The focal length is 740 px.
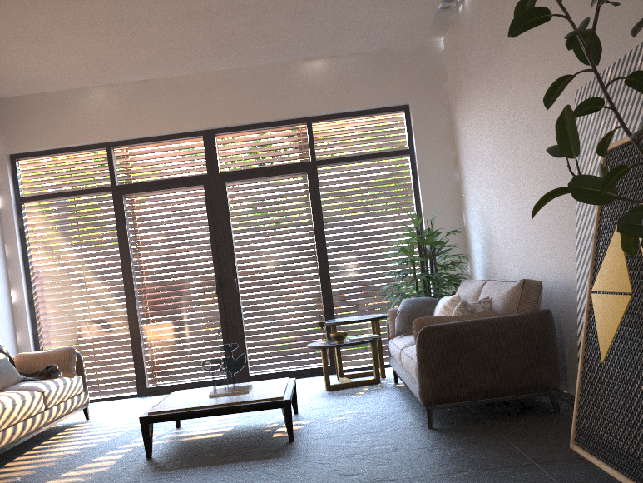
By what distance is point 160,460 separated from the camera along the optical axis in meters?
4.84

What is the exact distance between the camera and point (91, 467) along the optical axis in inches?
191

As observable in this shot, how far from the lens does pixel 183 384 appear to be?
825 centimetres

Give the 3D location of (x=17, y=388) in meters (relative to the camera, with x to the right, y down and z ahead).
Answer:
(-2.55, 1.23, 6.05)

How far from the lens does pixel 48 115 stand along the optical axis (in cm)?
832

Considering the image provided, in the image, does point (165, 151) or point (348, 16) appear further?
point (165, 151)

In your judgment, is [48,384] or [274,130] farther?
[274,130]

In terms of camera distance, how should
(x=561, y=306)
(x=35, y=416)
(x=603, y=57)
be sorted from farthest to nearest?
(x=35, y=416) > (x=561, y=306) > (x=603, y=57)

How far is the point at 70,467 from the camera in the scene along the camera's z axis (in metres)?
4.93

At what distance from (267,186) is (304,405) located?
2.95 meters

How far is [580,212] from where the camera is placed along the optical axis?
4.47m

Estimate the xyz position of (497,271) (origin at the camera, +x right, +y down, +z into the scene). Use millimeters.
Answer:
(1657, 281, 6960)

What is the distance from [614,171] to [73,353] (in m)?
5.61

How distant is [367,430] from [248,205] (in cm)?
400

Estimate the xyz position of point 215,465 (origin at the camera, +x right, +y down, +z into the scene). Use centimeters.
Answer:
(-66, 140, 449)

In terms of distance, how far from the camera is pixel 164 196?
844 centimetres

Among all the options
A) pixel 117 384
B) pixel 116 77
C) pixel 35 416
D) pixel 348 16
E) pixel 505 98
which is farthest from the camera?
pixel 117 384

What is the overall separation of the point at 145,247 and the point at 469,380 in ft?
15.6

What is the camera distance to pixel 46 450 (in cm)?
567

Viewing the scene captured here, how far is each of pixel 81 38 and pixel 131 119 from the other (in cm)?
179

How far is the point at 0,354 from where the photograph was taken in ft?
20.7

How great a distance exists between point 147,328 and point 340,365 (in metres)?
2.35
